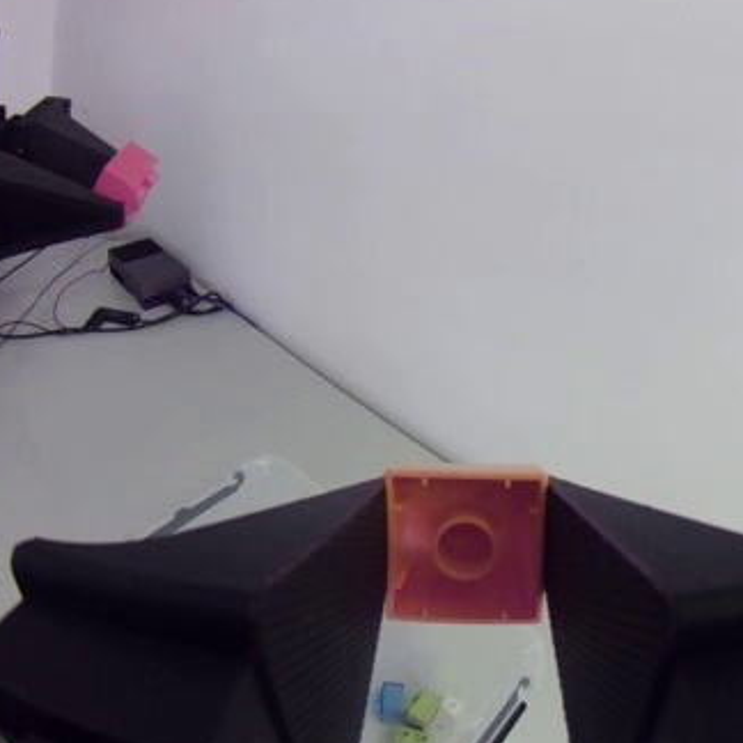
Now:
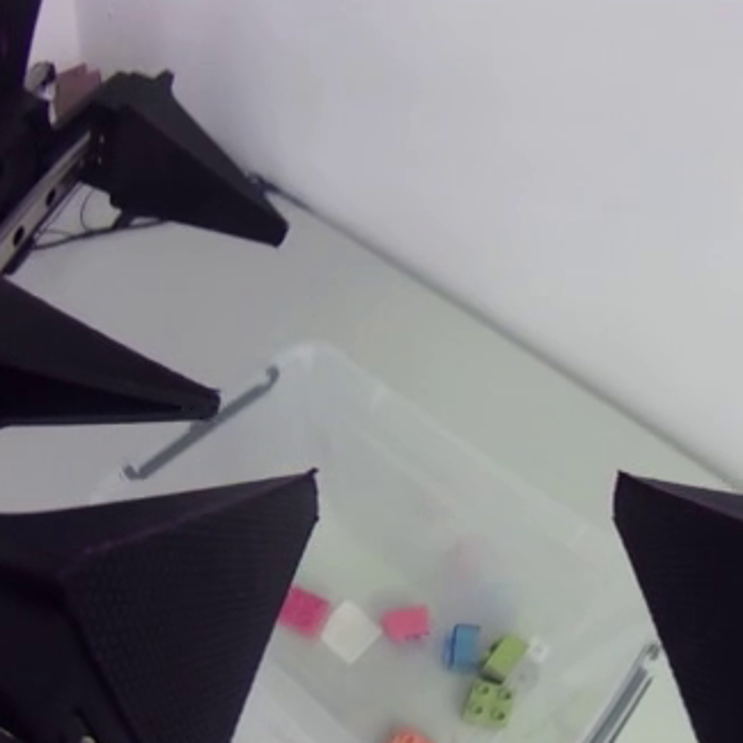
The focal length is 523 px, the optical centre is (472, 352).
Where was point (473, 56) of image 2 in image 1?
[406, 213]
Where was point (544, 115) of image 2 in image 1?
[461, 268]
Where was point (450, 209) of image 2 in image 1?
[384, 342]
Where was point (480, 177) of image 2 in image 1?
[409, 316]
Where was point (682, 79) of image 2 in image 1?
[570, 241]
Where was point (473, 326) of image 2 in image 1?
[403, 443]
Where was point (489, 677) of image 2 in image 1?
[411, 724]
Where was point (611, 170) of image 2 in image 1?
[514, 316]
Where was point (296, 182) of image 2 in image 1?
[252, 304]
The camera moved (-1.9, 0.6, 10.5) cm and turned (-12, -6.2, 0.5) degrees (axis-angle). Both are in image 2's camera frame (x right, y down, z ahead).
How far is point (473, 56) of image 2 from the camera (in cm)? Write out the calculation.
Same point in image 1: (406, 213)
Lens distortion: too large to triangulate
Depth by eye ≈ 46.9 cm
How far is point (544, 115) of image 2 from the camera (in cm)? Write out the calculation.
Same point in image 1: (461, 268)
Lens distortion: too large to triangulate
Depth by eye ≈ 45.5 cm
